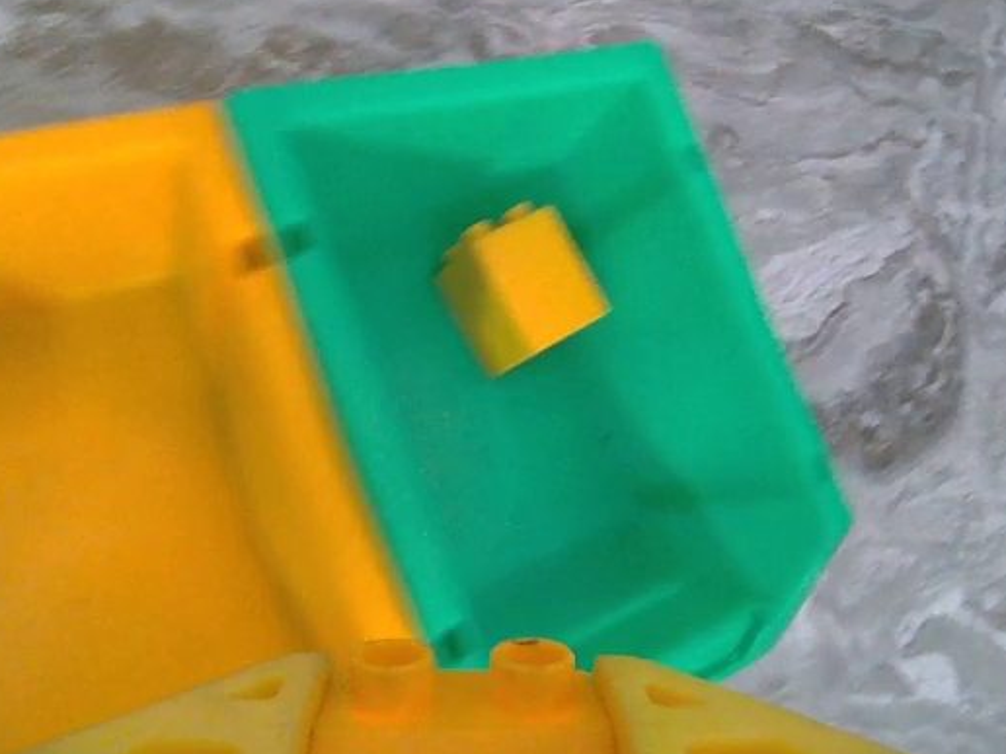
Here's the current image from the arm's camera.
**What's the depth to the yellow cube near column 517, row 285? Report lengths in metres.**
0.227 metres.

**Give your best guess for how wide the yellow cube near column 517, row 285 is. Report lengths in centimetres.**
4.4 centimetres.

